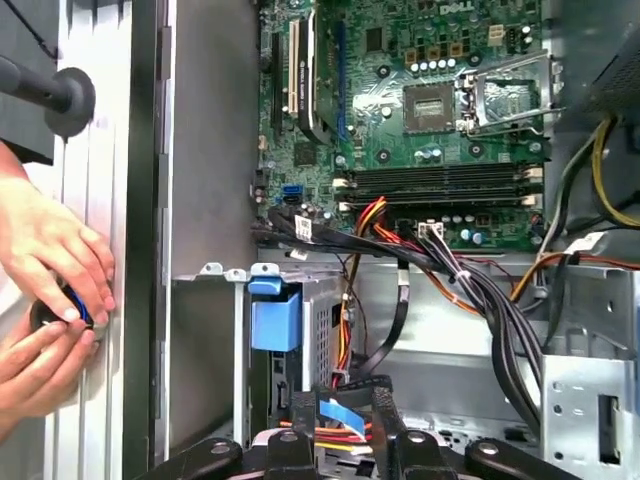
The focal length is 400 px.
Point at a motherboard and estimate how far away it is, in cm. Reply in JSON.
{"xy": [392, 100], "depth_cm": 34.1}
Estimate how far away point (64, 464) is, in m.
0.466
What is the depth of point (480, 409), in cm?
32.8
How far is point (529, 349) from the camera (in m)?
0.226
